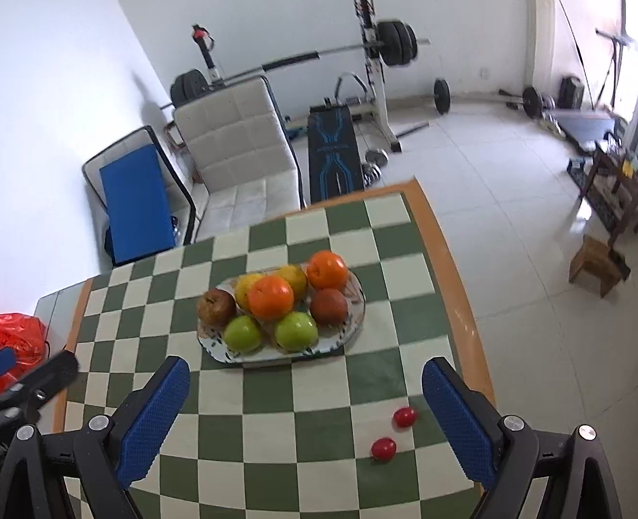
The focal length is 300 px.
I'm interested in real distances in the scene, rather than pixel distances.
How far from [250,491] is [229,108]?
1122 millimetres

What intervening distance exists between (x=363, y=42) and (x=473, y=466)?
1.987 metres

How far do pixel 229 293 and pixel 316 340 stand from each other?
0.519ft

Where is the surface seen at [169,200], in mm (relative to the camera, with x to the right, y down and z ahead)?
(-638, -262, 1163)

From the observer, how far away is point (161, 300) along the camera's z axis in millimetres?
543

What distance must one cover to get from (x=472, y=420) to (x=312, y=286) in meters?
0.376

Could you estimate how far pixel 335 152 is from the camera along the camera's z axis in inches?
63.44

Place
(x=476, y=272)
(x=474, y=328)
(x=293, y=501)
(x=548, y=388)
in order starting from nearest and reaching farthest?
(x=293, y=501) → (x=474, y=328) → (x=548, y=388) → (x=476, y=272)

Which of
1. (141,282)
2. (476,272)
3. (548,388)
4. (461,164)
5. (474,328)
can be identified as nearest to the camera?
(474,328)

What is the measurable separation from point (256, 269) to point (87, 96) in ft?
4.580

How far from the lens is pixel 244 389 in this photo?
16.13 inches

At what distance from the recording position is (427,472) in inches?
11.51

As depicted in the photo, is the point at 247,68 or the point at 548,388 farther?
the point at 247,68

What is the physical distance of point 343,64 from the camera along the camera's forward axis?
1.773 meters

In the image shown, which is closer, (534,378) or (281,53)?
(534,378)

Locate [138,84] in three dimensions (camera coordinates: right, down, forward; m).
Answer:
(-1.140, -1.158, 1.429)

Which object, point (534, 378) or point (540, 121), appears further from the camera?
point (540, 121)

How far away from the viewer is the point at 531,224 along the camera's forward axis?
128.4 cm

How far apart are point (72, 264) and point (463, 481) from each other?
4.393 ft

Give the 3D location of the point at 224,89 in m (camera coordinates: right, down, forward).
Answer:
(-0.333, -0.621, 0.921)

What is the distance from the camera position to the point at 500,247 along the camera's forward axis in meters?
1.252

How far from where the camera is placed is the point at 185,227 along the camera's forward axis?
1.138 meters

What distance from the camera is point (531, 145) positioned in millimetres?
1639
